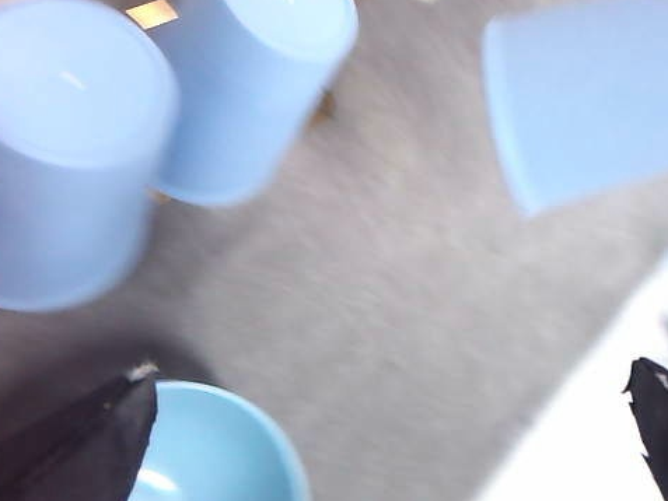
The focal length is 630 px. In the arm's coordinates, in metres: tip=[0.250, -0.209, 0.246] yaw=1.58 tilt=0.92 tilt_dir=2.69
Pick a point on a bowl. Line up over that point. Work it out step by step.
Bowl: pixel (217, 482)
Spot straight below the gripper: (165, 467)
Error right in the image: about 0.023 m
Error up in the image: about -0.006 m
Image right, in the arm's axes = (cos(yaw), sin(yaw)) = (cos(1.58), sin(1.58)) = (-0.009, 1.000)
Image up, in the arm's axes = (-sin(yaw), cos(yaw)) = (-1.000, -0.009)
Move = error right * image right + error up * image up = 0.023 * (-0.009, 1.000) + (-0.006) * (-1.000, -0.009) = (0.006, 0.023) m
Target = tip + move = (0.250, -0.209) + (0.006, 0.023) = (0.256, -0.186) m
Distance to move = sqrt(0.006^2 + 0.023^2) = 0.024 m
Lined up before the move (within 0.02 m)? 0.024 >= 0.02, so no
